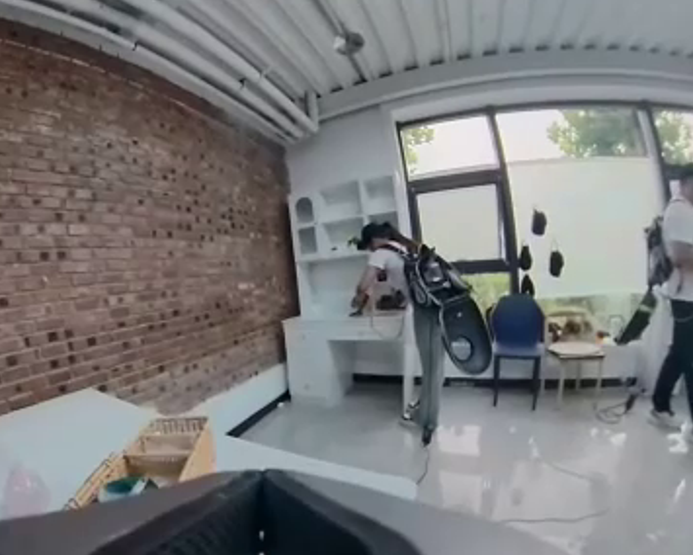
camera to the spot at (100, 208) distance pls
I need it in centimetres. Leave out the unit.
108.4
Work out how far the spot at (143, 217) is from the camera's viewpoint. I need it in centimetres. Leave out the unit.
132.2
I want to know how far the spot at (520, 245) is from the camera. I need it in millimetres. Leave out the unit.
2700
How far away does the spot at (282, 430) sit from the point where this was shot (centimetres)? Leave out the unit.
190.0
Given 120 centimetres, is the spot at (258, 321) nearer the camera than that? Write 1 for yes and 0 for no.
0
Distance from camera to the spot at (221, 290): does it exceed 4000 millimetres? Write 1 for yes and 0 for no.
0
